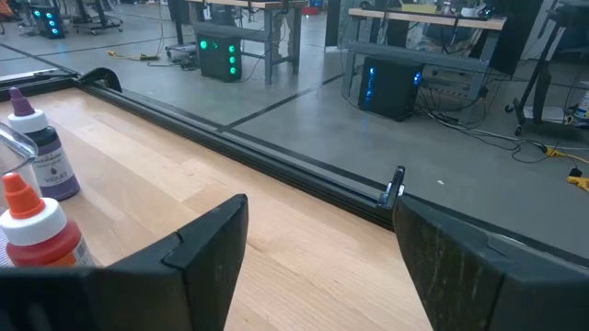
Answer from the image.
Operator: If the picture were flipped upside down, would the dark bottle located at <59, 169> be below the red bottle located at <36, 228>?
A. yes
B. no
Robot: A
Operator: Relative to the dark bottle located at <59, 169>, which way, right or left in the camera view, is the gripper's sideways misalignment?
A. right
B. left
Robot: A
